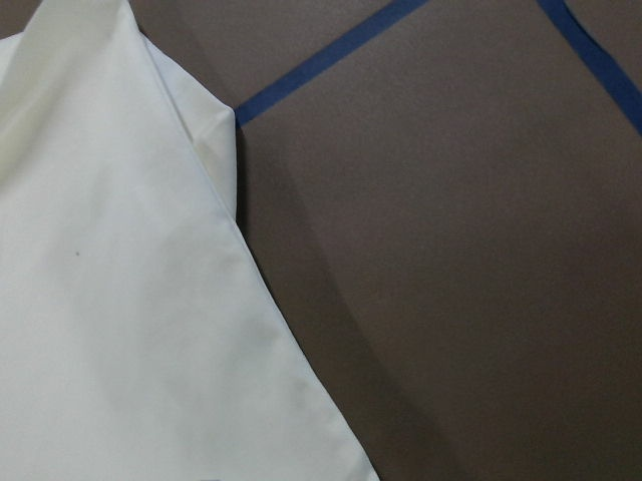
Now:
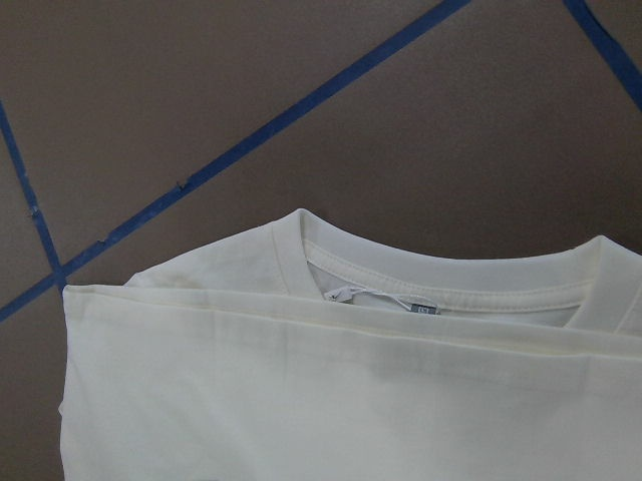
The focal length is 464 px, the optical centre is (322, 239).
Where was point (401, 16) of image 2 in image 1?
[338, 20]
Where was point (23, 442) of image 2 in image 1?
out of view
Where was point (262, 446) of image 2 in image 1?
out of view
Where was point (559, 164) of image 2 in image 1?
[545, 208]
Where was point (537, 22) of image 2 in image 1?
[507, 28]
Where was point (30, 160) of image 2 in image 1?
out of view
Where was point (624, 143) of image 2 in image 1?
[626, 181]
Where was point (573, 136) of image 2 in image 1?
[561, 172]
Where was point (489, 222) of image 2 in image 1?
[459, 284]
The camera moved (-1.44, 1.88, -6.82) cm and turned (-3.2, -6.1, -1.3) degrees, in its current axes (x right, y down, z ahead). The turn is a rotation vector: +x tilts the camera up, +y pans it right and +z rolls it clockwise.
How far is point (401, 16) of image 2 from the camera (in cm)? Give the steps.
Same point in image 1: (338, 20)
Lens distortion: small
Corrected for the turn = (338, 20) rotated by (3.2, 6.1, 1.3) degrees = (395, -14)
Disparity in y = -14 - 16 = -30 px
Pixels from centre = -14 - 239 = -253 px
Depth = (focal length · move down - pixels from centre · move ahead) / disparity = (464 · 1.88 - (-253) · (-6.82)) / (-30) = (872.32 - 1725.46) / (-30) = -853.14 / (-30) = 28.4 cm
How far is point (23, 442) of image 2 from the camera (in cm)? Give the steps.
Same point in image 1: out of view, so can't triangulate
Estimated depth ≈ 36.2 cm
